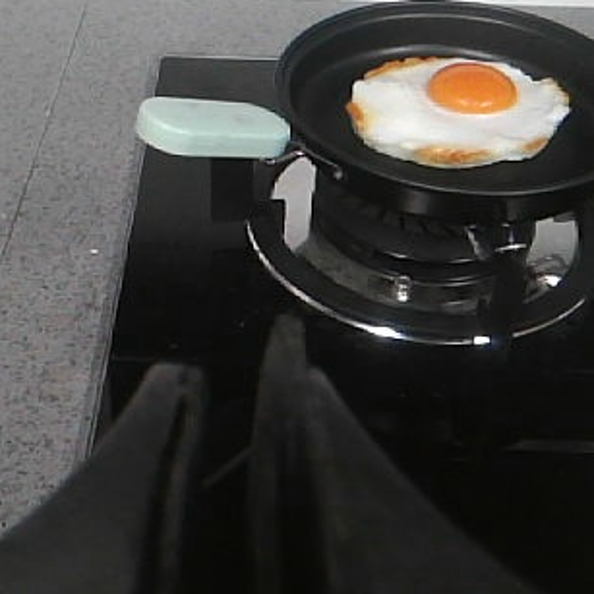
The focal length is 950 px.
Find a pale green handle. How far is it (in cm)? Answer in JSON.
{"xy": [173, 122], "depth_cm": 34.5}
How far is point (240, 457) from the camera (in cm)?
37.8
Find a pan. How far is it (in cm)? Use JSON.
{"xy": [589, 155], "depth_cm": 41.5}
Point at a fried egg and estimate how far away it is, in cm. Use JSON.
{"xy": [426, 111], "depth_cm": 43.3}
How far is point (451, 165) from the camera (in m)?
0.412
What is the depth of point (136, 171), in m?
0.523
